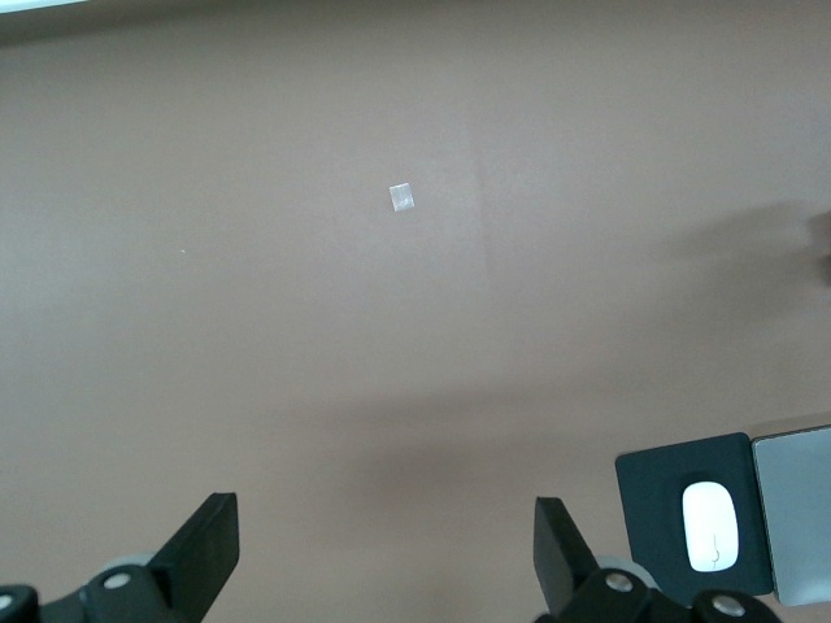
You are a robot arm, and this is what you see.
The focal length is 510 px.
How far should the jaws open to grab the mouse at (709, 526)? ~0.062m
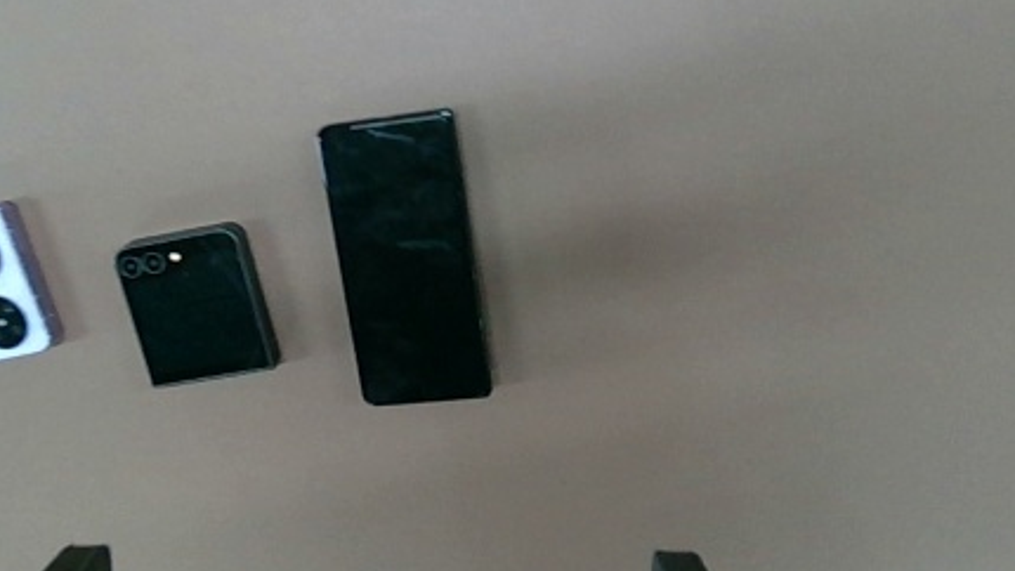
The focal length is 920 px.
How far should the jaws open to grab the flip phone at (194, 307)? ~0.074m
